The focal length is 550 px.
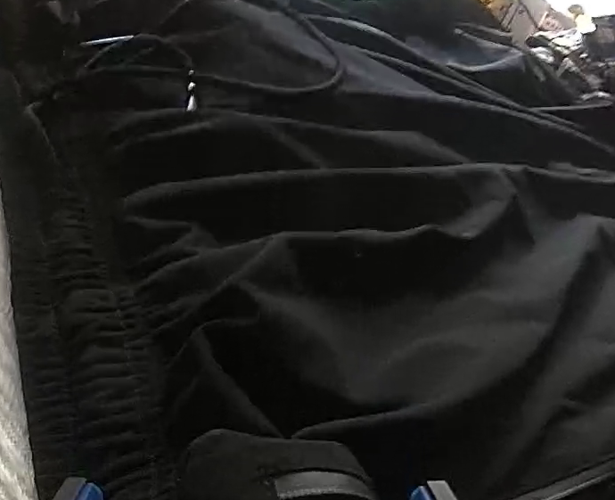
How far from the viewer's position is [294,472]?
10.8 cm

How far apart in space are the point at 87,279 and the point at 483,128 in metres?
0.212

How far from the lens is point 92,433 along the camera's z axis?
0.384ft

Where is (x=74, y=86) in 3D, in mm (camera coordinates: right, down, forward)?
(-93, -71, 205)

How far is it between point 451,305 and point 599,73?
1.263 feet

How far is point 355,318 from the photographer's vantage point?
0.163m

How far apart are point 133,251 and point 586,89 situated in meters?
0.433

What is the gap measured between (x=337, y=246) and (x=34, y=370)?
0.097m

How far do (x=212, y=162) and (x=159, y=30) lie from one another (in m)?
0.090

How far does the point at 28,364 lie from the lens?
12.8 cm

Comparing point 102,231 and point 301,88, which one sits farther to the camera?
point 301,88

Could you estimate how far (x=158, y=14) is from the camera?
237mm

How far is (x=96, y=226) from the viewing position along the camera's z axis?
16.4 centimetres

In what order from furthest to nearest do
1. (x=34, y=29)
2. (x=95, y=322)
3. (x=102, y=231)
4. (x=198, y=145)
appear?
(x=34, y=29), (x=198, y=145), (x=102, y=231), (x=95, y=322)

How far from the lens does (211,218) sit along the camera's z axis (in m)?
0.174

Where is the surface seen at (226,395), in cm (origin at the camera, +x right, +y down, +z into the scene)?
(-1.9, 3.5, 12.8)

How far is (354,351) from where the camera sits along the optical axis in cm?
15.3

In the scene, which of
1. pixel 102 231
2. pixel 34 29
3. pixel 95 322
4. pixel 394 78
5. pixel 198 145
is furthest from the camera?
pixel 394 78

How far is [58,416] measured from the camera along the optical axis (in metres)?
0.119

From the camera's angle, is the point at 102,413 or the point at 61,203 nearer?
the point at 102,413

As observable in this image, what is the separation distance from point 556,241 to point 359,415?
0.493 ft

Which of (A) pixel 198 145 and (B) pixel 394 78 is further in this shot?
(B) pixel 394 78

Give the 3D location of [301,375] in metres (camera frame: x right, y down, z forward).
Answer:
(-0.001, 0.032, 0.139)
